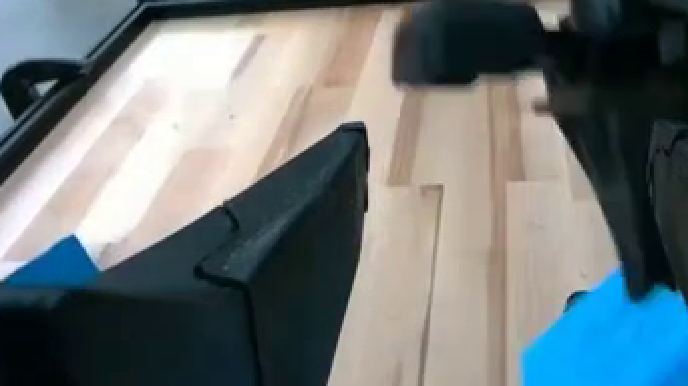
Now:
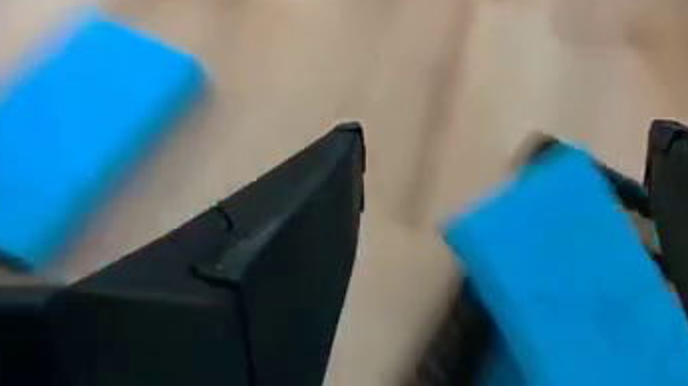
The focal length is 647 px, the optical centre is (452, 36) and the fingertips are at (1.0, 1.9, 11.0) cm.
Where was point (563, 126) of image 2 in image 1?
[599, 264]
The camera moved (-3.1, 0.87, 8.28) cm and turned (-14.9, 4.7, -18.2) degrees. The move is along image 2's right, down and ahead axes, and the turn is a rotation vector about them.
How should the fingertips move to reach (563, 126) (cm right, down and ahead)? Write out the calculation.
Same point in image 1: (599, 264)
Lens distortion: small
Corrected for the turn = (599, 264) rotated by (14.9, -4.7, 18.2) degrees = (490, 111)
Parallax in x = 490 − 563 = -73 px
Pixels from centre = 490 − 452 = 38 px
Depth = (focal length × move right − pixels from centre × move ahead) / parallax = (647 × (-3.1) − 38 × 8.28) / (-73) = (-2005.7 − 314.64) / (-73) = -2320.34 / (-73) = 31.8 cm
Right of the camera = (x − centre x) × depth / focal length = (563 − 452) × 31.8 / 647 = 5.5 cm
Down from the camera = (y − centre y) × depth / focal length = (126 − 36) × 31.8 / 647 = 4.4 cm
Offset = (right, down, depth) − fingertips = (5.5, 4.4, 31.8) − (1.0, 1.9, 11.0) = (4.5, 2.5, 20.8) cm
Would closing now pinch that exact spot? no
